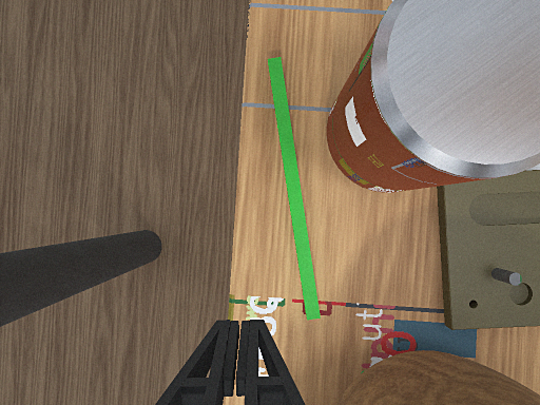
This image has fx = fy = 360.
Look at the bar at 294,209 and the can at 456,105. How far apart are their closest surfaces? About 20 mm.
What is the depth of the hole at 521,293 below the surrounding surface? About 4 mm.
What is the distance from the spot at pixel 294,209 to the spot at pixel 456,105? About 119 mm.
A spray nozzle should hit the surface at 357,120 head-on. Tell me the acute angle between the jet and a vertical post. About 90°.
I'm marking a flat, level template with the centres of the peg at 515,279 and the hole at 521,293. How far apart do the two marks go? About 18 mm.
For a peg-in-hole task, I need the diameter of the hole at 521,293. About 13 mm.
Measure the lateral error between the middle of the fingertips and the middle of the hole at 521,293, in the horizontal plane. About 156 mm.
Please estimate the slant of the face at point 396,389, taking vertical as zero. About 3°.
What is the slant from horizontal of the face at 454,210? About 0°.
